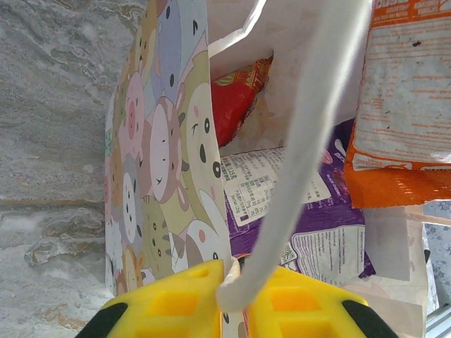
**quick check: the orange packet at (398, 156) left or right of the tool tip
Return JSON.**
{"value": "right"}

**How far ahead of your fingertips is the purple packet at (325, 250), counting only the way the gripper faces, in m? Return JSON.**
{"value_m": 0.066}

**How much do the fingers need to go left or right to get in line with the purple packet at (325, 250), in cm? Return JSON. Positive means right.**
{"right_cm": 5.8}

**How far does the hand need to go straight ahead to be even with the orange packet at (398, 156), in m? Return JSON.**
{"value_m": 0.059}

